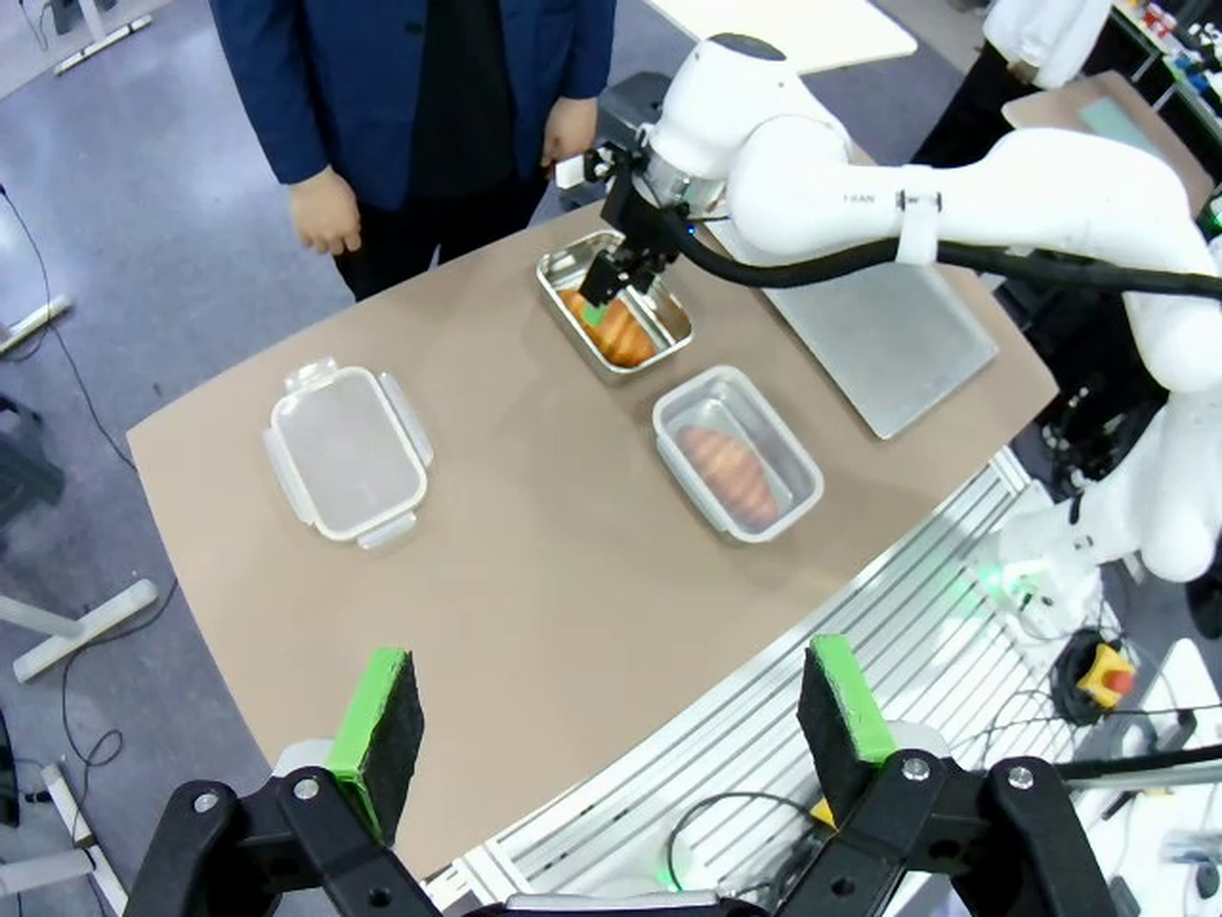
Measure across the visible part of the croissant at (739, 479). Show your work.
Actual span ≈ 14.0 cm
Endpoints: (697, 426), (773, 522)
Apparent span = √((773 - 697)² + (522 - 426)²) = 122 px
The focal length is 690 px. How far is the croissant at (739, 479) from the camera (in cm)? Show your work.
Depth = focal length × actual span / apparent span = 690 × 14.0 / 122 = 79.2 cm
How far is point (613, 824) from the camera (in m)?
0.761
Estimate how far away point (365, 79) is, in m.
0.644
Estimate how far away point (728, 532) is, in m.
0.713
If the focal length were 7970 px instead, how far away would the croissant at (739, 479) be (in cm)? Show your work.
Depth = focal length × actual span / apparent span = 7970 × 14.0 / 122 = 914.6 cm
